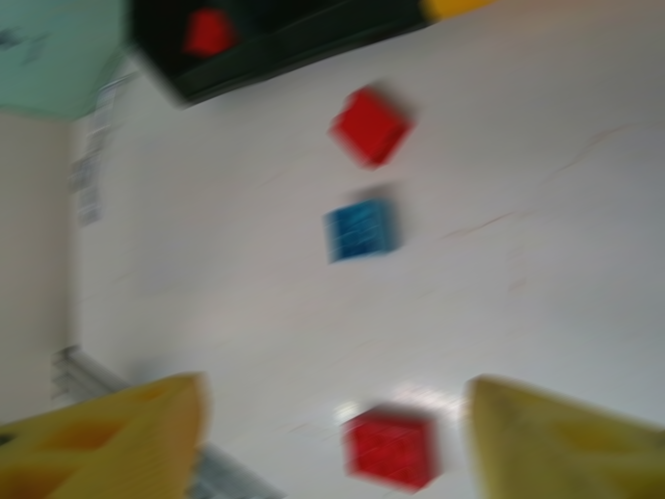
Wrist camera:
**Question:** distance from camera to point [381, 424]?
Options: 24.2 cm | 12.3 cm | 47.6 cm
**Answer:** 24.2 cm

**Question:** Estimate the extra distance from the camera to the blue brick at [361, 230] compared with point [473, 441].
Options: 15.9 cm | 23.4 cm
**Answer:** 15.9 cm

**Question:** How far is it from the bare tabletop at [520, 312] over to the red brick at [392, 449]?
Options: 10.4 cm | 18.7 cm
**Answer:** 10.4 cm

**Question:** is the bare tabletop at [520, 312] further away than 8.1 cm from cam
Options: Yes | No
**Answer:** Yes

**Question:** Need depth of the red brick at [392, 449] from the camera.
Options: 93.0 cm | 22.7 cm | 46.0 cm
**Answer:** 22.7 cm

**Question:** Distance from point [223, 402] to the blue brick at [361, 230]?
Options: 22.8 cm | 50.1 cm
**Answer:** 22.8 cm

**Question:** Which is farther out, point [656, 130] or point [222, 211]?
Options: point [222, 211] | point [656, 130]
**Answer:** point [222, 211]

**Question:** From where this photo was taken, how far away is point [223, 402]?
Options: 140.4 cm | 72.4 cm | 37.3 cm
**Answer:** 37.3 cm

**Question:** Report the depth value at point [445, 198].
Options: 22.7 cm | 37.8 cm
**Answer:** 22.7 cm

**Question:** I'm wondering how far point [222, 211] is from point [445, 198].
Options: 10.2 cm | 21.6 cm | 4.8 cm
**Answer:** 21.6 cm

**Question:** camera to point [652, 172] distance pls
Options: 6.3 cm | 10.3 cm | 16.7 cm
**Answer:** 16.7 cm

